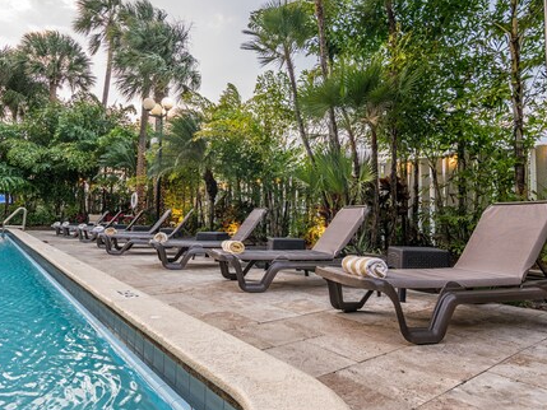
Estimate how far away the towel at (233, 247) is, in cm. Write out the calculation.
Endpoints: (221, 246), (245, 248)
Real size ≈ 28.4 cm
Apparent size = √((245 − 221)² + (248 − 246)²) = 24 px
Focal length ≈ 400 px
Distance = focal length × real size / apparent size = 400 × 28.4 / 24 = 473.3 cm
